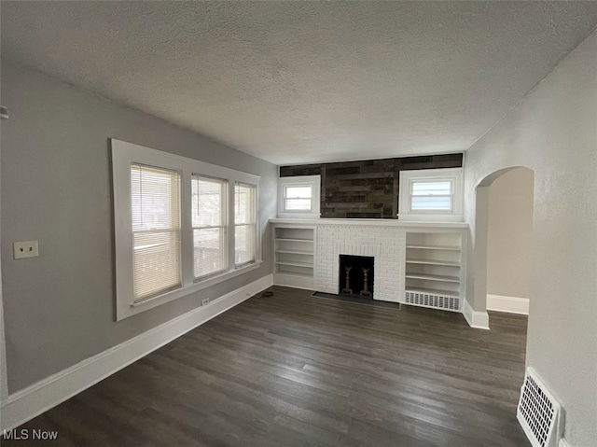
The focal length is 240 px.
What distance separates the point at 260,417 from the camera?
1820 millimetres

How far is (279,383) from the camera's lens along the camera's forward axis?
220cm

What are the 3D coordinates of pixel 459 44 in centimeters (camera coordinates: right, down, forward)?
(93, -104, 142)

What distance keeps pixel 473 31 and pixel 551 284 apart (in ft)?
5.32

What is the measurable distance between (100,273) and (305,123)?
251 centimetres

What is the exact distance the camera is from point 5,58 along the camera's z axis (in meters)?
1.62

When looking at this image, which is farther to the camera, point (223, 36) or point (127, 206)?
point (127, 206)

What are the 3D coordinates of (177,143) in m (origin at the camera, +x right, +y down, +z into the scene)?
(-1.44, -0.95, 2.91)

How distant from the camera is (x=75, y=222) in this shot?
2033 millimetres

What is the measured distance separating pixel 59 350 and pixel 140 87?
2.21m

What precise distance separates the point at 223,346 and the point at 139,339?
2.83 ft

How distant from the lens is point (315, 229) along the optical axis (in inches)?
191

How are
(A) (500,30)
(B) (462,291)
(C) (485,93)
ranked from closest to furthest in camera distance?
(A) (500,30), (C) (485,93), (B) (462,291)

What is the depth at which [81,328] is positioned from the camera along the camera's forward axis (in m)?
2.10

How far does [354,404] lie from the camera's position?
1.95m

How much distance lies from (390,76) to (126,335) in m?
3.31

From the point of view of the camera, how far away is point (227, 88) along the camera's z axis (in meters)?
1.97

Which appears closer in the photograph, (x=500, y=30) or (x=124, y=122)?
(x=500, y=30)

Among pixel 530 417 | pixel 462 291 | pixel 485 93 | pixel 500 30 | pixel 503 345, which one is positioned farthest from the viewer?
pixel 462 291

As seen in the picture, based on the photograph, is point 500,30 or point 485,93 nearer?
point 500,30

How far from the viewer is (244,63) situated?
1637 millimetres

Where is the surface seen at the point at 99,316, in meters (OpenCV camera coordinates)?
(-1.81, 0.85, 2.22)

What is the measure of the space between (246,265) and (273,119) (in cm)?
257
